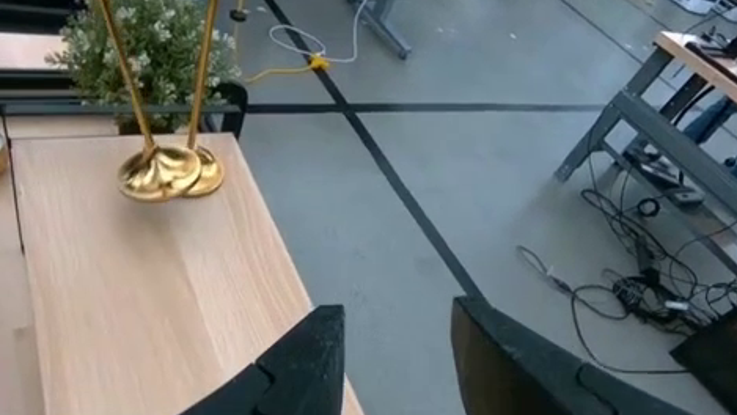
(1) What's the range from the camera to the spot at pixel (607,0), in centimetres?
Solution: The spot at pixel (607,0) sits about 566.0 centimetres away.
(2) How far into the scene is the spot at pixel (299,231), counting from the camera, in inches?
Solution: About 72.2 inches from the camera.
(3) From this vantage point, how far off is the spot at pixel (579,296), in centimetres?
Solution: Estimated at 214.9 centimetres.
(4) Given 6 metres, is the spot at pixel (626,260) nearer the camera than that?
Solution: Yes
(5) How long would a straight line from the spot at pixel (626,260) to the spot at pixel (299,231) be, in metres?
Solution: approx 1.635 metres
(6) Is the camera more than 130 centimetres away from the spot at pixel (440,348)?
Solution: Yes
